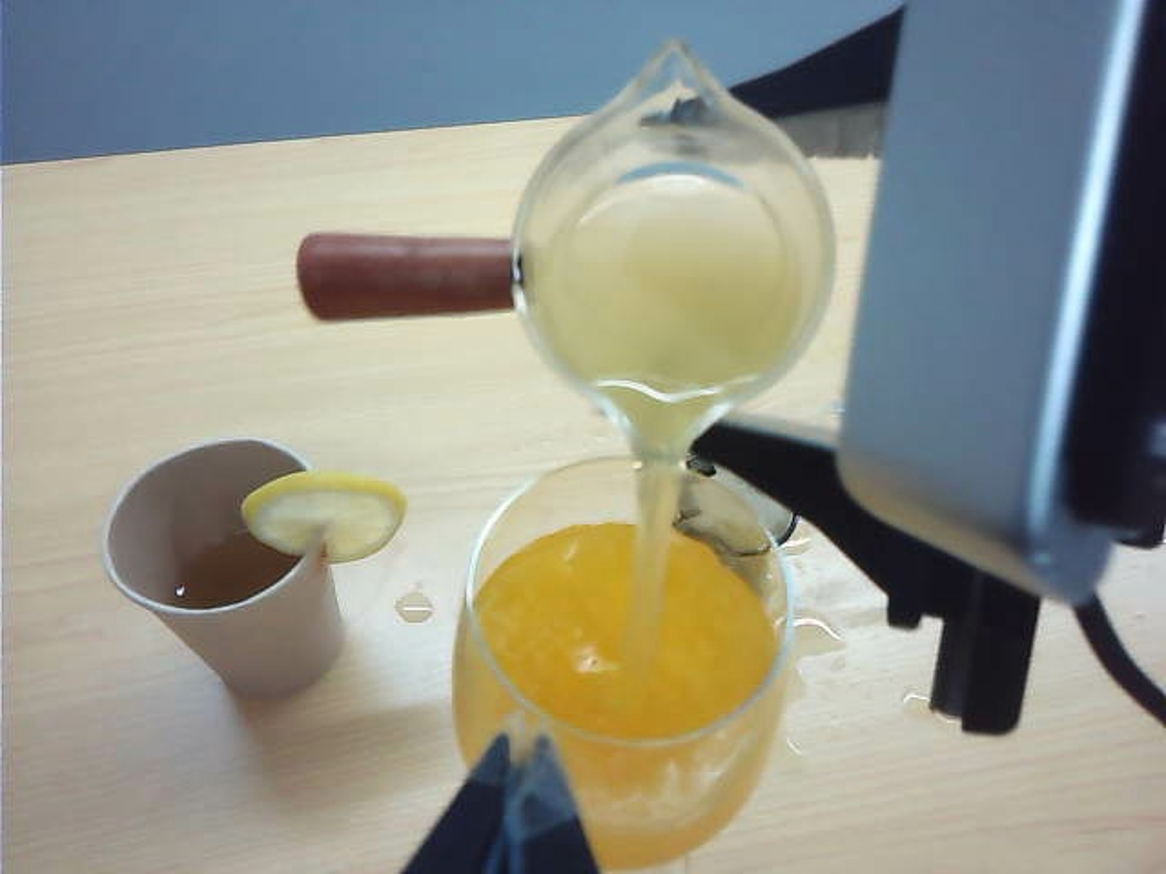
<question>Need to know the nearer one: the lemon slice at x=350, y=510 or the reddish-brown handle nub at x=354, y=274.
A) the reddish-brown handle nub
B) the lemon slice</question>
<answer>A)</answer>
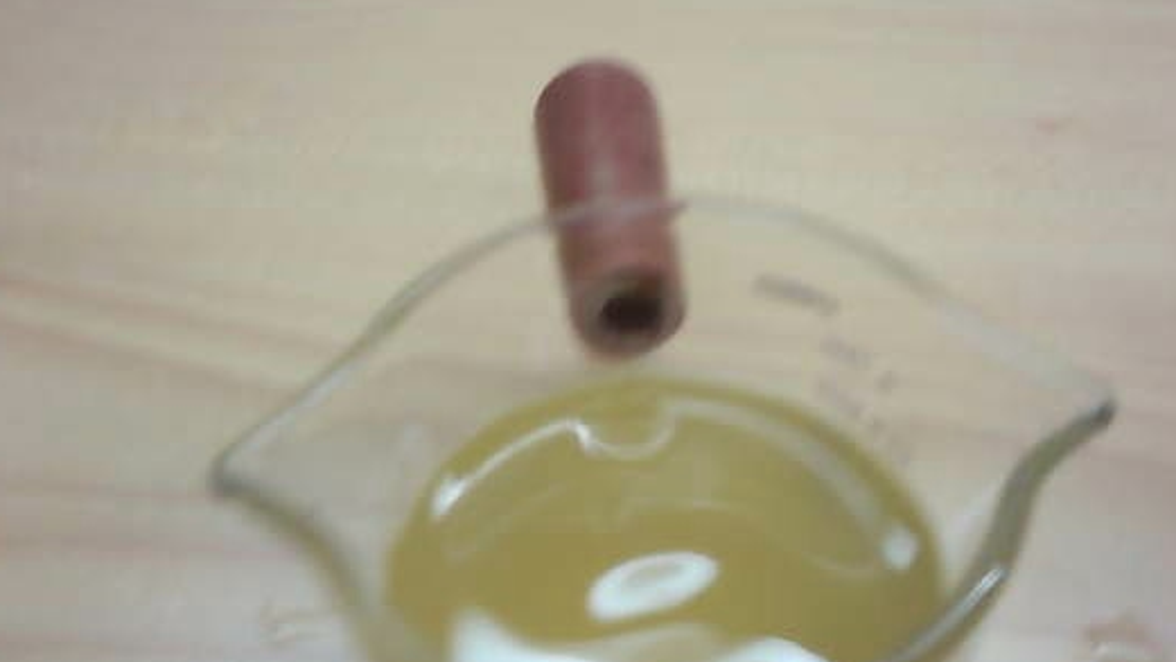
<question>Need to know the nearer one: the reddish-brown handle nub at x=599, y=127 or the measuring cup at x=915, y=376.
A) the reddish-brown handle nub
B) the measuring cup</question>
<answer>A)</answer>
